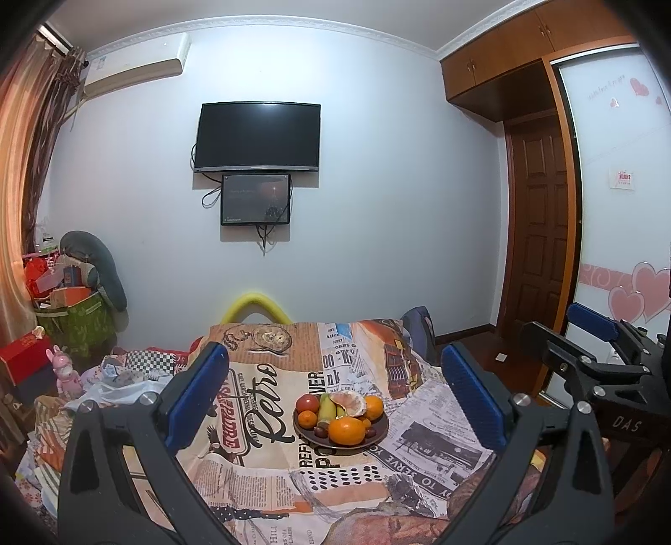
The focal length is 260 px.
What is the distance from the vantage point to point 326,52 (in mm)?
1298

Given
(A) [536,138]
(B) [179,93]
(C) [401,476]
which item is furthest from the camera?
(A) [536,138]

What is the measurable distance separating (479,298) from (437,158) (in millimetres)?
1254

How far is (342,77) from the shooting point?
137.1cm

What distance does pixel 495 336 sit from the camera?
2.015 meters

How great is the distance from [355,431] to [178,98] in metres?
1.835

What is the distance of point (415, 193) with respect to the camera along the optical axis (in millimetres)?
1659

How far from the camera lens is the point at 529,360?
1.545 m

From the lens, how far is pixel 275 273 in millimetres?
1497

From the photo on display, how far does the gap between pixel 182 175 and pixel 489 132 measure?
2440 millimetres

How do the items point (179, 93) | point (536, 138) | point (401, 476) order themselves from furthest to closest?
point (536, 138) > point (179, 93) > point (401, 476)

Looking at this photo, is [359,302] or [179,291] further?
[359,302]

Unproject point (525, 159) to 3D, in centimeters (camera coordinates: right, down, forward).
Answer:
(158.5, -92.7, 158.4)

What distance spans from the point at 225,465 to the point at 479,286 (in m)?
2.237

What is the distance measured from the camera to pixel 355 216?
1.570 m

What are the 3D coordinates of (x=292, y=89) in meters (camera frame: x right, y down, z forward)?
(-0.275, -1.129, 1.306)

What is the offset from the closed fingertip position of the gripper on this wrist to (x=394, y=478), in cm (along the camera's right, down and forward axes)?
(9.5, 30.8, 18.2)

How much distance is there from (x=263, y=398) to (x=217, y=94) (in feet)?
5.307

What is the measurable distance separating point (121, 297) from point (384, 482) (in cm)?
162.7

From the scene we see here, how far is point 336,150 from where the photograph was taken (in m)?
1.464

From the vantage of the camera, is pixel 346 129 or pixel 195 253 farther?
pixel 346 129

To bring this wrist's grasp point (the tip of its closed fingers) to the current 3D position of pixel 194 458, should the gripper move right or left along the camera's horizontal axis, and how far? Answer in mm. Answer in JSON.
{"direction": "left", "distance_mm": 250}

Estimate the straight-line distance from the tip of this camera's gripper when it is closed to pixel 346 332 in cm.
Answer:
71.7

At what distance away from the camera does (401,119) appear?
153.9 cm

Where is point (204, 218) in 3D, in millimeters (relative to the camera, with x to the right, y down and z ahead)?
(-753, -296, 1320)

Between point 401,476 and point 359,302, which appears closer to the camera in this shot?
point 401,476

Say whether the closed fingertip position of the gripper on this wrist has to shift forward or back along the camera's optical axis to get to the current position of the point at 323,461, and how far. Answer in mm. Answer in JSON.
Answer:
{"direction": "forward", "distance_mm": 227}
